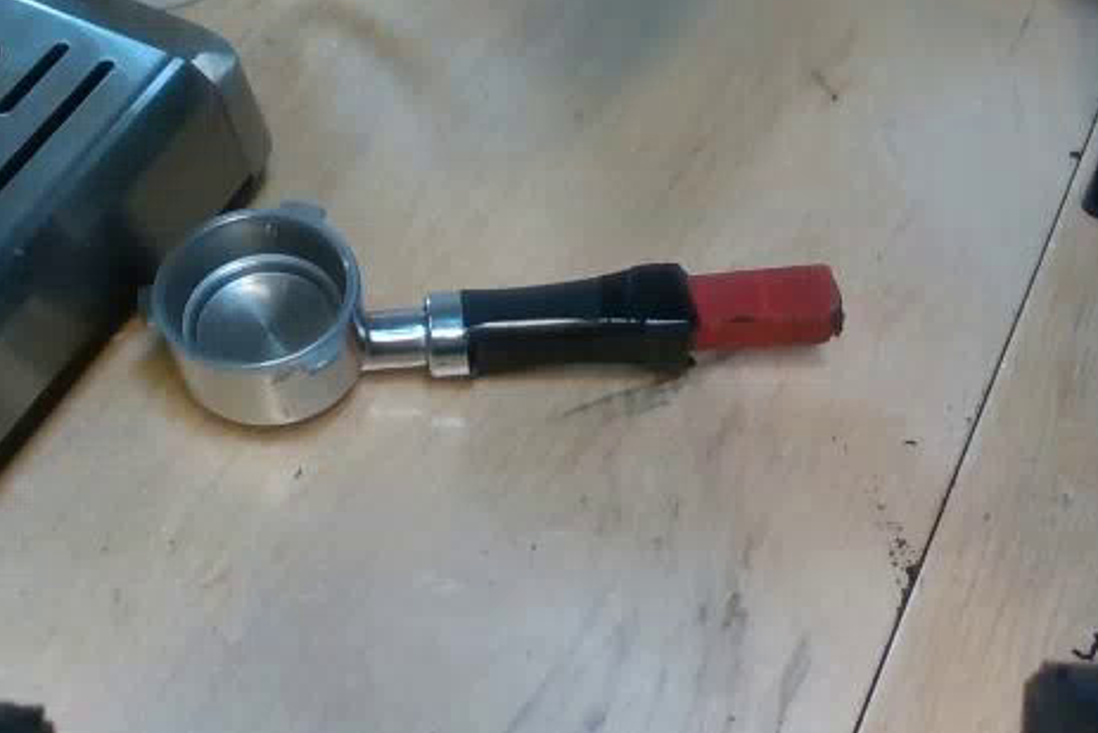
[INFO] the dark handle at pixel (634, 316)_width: 0.025 meters
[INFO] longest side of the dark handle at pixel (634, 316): 0.069 meters
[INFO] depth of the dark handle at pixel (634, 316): 0.431 meters
